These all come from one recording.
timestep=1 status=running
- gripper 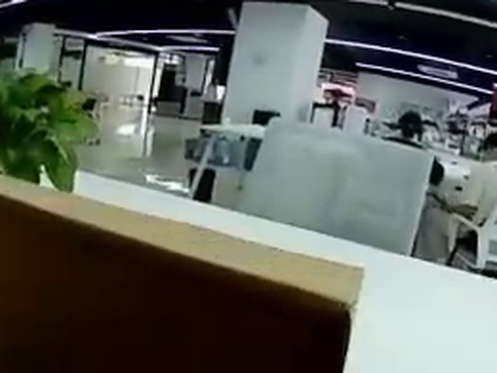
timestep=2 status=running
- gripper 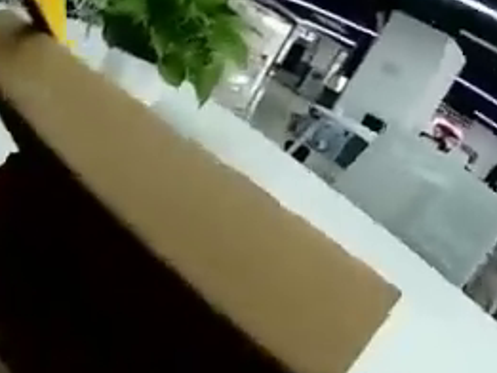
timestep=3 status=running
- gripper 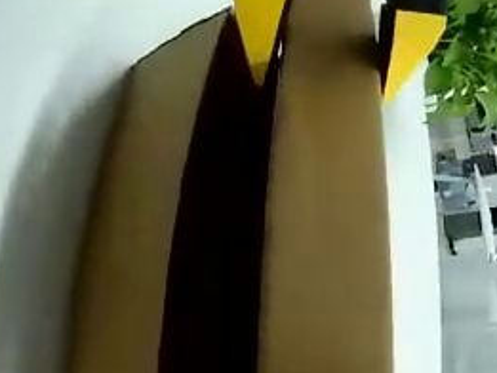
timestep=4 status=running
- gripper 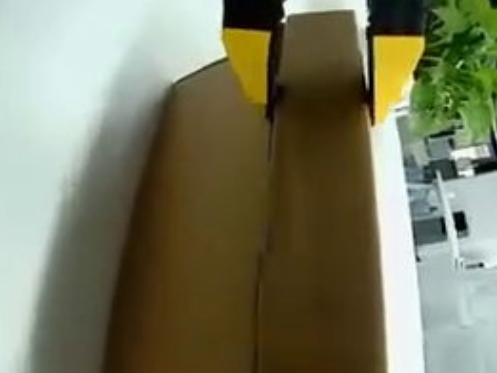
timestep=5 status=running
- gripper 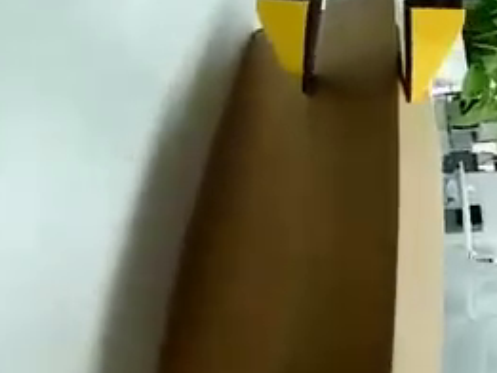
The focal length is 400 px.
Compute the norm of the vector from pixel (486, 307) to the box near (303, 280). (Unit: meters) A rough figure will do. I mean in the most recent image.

About 1.1 m.

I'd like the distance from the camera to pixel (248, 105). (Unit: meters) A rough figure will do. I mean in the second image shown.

It's about 5.3 m away.

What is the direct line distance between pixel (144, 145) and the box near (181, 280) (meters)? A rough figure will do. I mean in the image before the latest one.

I'd say 0.1 m.

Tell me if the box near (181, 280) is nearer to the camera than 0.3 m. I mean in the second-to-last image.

yes

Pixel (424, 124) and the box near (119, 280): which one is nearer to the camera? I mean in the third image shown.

the box near (119, 280)

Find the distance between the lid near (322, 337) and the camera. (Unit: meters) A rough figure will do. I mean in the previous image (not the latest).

It's 0.1 m away.

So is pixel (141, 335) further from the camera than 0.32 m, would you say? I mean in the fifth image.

no

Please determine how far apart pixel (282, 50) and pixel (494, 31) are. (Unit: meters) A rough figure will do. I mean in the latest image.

Around 0.5 m.

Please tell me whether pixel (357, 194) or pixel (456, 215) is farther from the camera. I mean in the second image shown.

Pixel (357, 194).

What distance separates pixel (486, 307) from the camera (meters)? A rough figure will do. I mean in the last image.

0.9 m or so.

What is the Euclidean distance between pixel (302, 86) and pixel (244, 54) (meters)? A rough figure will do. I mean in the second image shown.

~5.1 m

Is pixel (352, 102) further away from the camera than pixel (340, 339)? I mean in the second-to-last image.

yes

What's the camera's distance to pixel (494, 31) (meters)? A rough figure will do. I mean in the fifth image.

It's roughly 0.5 m from the lens.

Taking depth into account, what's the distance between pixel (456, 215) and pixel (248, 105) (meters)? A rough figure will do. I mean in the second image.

About 4.5 m apart.

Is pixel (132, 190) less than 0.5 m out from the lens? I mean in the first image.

no

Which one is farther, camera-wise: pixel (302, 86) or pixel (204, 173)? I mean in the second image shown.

The more distant is pixel (302, 86).

